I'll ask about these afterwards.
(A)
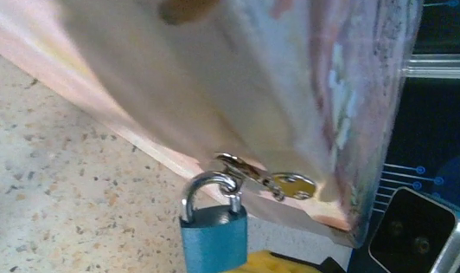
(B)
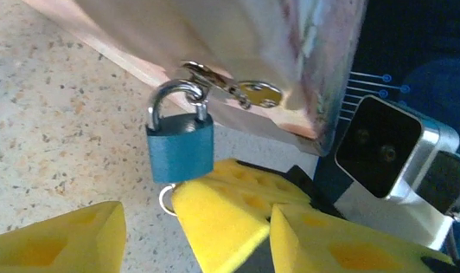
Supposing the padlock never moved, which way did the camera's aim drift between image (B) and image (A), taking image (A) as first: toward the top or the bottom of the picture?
The bottom
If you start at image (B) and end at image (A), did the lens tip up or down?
Up
